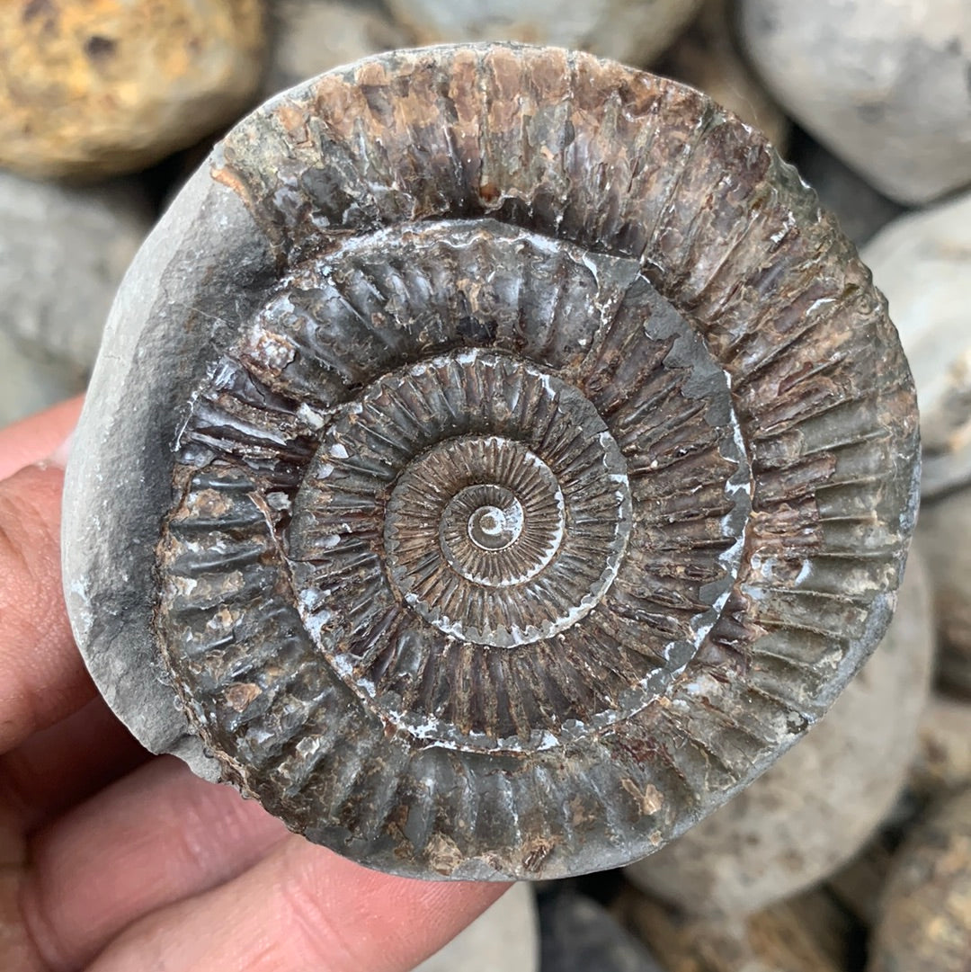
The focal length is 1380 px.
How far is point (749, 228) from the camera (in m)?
0.135
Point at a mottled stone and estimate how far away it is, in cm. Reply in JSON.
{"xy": [813, 784], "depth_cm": 21.1}
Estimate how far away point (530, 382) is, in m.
0.136
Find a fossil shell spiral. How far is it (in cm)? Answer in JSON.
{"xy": [491, 465], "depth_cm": 13.9}
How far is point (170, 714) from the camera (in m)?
0.152
